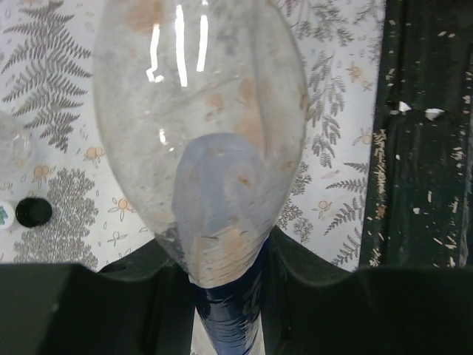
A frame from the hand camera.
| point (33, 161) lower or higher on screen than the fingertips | higher |
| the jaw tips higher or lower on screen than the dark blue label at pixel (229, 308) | higher |
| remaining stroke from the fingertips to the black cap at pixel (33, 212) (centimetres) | 7.7 |
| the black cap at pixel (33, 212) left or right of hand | left |
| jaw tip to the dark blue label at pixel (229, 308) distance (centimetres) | 5.9 |
